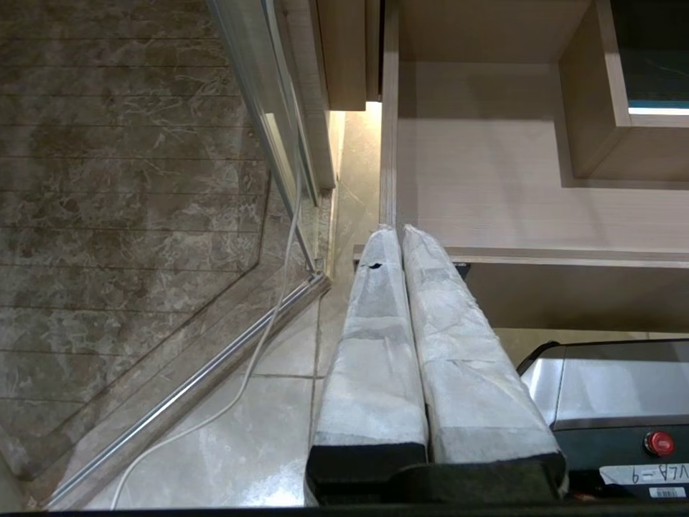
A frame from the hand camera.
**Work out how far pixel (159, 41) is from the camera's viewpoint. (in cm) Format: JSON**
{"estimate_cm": 107.3}

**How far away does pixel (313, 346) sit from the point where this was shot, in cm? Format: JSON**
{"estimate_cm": 82.6}

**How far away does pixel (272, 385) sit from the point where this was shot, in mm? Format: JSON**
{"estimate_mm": 799}

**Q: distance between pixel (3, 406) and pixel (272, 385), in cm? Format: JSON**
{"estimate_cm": 43.7}

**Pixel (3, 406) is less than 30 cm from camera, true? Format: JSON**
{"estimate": false}

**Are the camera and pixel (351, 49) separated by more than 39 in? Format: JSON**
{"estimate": false}

